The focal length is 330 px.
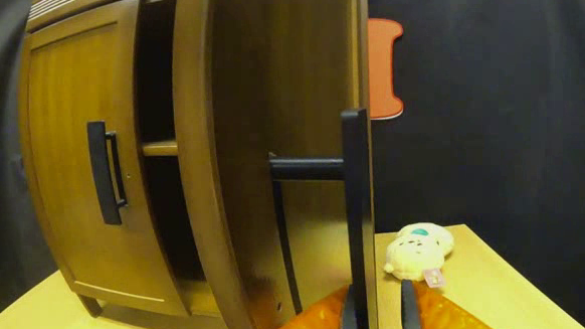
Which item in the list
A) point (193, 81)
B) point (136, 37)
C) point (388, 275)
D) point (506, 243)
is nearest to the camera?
point (193, 81)

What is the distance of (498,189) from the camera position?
0.890 m

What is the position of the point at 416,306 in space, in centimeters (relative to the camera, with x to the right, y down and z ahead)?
(4.3, 6.1, 10.3)

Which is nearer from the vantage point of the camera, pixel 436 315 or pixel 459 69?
pixel 436 315

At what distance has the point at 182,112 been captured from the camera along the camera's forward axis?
0.296 ft

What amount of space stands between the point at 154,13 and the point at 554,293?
1460mm

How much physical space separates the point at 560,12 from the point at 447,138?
69.4 centimetres

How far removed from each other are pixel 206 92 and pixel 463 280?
27.43 inches

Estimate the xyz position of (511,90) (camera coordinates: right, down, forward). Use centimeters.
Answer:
(68.5, -27.1, 82.4)

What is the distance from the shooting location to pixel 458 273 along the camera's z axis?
61.6 centimetres

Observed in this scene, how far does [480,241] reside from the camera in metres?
0.758

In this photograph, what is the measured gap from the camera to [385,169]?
930 mm

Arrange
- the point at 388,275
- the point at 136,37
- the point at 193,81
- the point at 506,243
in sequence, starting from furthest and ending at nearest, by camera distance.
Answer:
the point at 506,243 > the point at 388,275 > the point at 136,37 > the point at 193,81

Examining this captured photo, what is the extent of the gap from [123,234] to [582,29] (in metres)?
1.359

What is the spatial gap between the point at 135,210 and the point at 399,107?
759mm

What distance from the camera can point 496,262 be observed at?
630 millimetres

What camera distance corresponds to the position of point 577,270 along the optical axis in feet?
2.367

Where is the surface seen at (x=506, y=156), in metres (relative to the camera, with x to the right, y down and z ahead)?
(0.679, -0.023, 0.866)

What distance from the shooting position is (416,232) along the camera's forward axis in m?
0.698

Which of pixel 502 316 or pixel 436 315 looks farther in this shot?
pixel 502 316

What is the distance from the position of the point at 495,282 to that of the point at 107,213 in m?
0.725

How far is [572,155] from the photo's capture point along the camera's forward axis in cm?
75.2

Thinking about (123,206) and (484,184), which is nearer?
(123,206)
